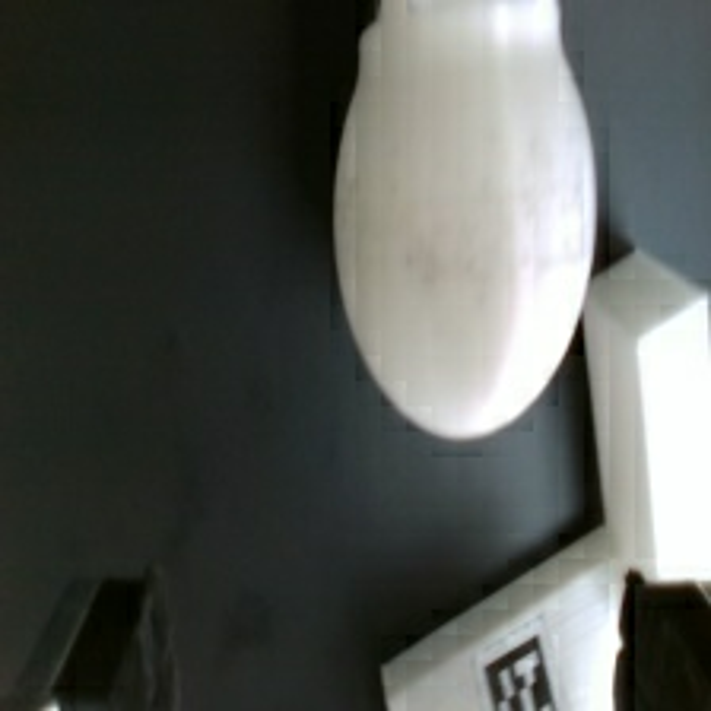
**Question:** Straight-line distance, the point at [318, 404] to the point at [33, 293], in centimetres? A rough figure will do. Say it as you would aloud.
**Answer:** eight centimetres

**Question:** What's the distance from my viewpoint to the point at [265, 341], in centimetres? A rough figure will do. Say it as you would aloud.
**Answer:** fifteen centimetres

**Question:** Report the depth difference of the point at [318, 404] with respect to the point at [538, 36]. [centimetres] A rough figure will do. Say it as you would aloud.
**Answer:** six centimetres

